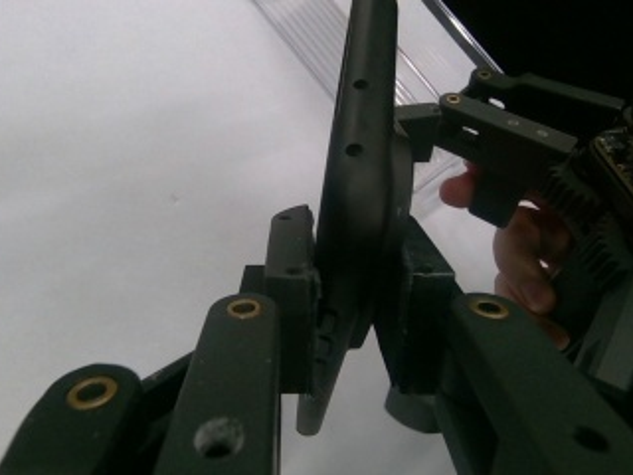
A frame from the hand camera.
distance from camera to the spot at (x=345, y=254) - 3 in
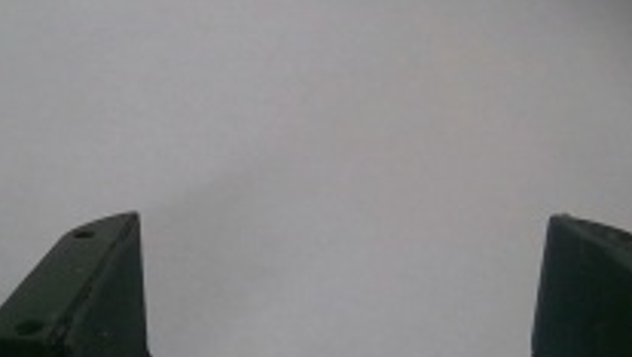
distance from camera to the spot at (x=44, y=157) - 6 in
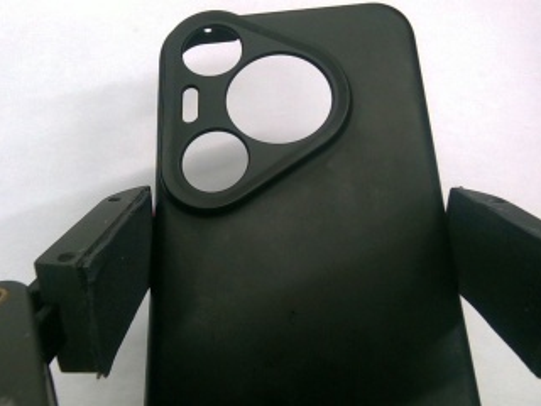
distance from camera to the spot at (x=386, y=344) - 3 in
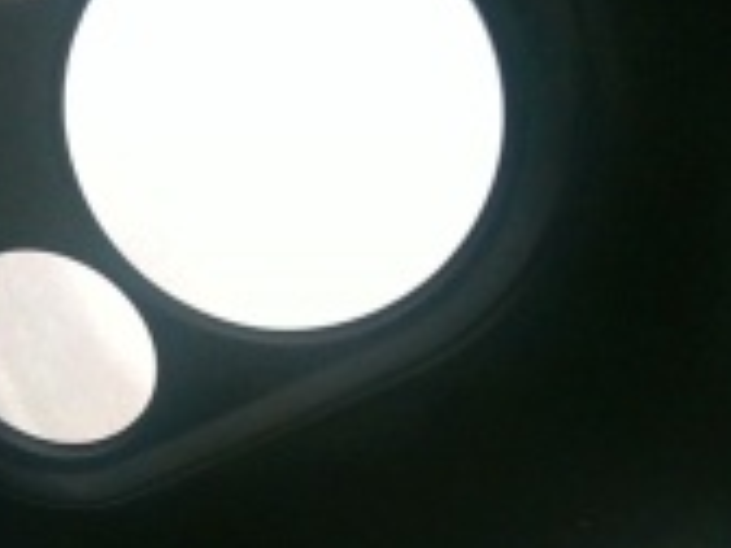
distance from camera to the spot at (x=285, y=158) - 12 in
